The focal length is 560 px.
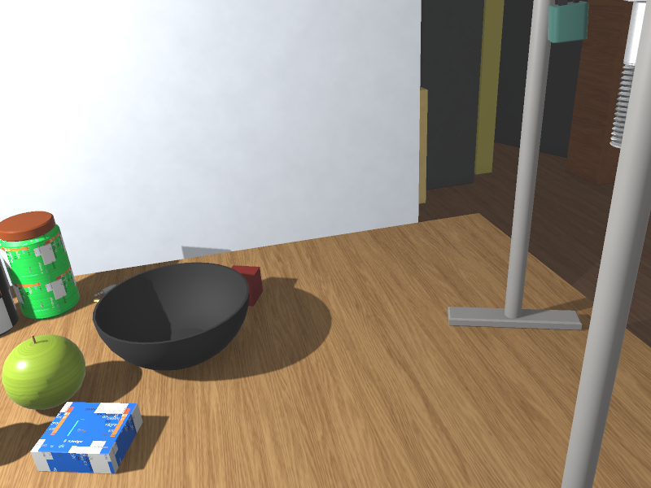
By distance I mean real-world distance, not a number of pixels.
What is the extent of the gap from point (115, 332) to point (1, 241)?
21.2 centimetres

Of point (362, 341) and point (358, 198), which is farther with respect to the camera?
point (358, 198)

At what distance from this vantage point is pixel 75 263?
1.234m

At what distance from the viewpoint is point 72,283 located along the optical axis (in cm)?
80.6

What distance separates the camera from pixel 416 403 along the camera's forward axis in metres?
0.594

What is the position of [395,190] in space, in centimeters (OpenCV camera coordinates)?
(16.8, -12.8, 133.8)

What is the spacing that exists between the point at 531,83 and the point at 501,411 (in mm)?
340

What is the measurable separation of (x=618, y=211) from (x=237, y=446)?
1.352ft

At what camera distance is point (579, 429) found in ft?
1.267

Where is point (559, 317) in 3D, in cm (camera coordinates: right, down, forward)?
(29.2, 9.2, 69.9)

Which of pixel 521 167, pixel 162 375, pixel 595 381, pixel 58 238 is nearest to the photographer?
pixel 595 381

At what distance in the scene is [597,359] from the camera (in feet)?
1.172

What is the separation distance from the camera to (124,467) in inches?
21.29

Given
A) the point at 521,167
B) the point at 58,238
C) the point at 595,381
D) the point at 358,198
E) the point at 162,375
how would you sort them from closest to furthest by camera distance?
1. the point at 595,381
2. the point at 521,167
3. the point at 162,375
4. the point at 58,238
5. the point at 358,198

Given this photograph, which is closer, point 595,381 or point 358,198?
point 595,381

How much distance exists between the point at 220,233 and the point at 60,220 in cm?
33.7

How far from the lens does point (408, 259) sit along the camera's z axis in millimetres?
885

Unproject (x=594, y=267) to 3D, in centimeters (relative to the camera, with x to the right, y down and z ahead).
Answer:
(119.8, 10.3, 249.1)

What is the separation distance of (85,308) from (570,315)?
66.6cm

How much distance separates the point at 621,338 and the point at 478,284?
0.458 metres

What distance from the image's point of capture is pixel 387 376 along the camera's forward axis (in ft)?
2.090

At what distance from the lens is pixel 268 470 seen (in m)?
0.526

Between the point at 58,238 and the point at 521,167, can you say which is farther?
the point at 58,238
